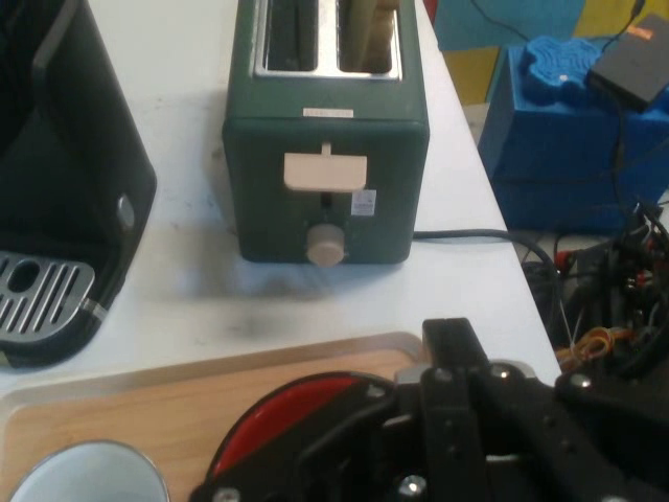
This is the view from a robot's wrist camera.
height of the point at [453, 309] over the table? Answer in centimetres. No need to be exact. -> It's 0 centimeters up.
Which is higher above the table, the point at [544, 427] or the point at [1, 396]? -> It's the point at [544, 427].
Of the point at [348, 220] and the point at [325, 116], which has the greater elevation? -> The point at [325, 116] is higher.
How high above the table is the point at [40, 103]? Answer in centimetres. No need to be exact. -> It's 17 centimeters up.
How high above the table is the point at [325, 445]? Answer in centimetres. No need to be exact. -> Its height is 31 centimeters.
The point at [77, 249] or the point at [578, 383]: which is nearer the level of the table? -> It's the point at [77, 249].
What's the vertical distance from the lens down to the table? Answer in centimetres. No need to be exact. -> It's 43 centimeters up.
